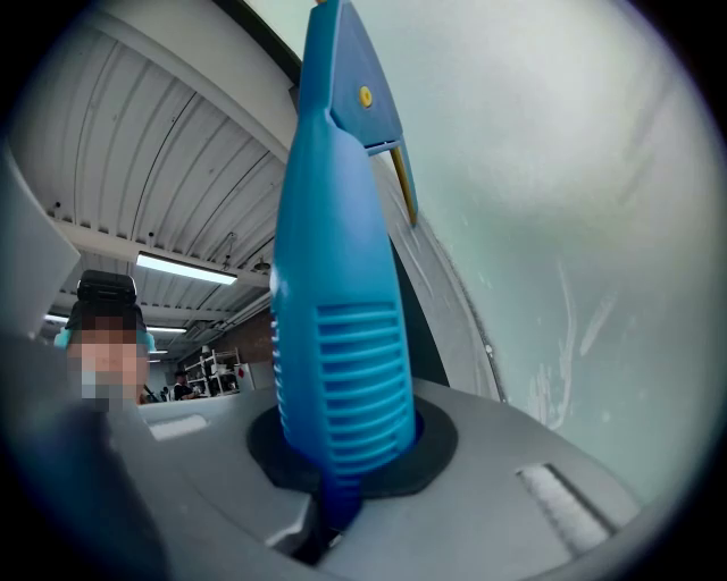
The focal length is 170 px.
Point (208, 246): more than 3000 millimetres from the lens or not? no
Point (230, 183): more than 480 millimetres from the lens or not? yes
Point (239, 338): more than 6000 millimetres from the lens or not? no
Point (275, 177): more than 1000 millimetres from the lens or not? yes
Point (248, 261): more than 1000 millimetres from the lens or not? yes
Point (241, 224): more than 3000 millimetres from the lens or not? no
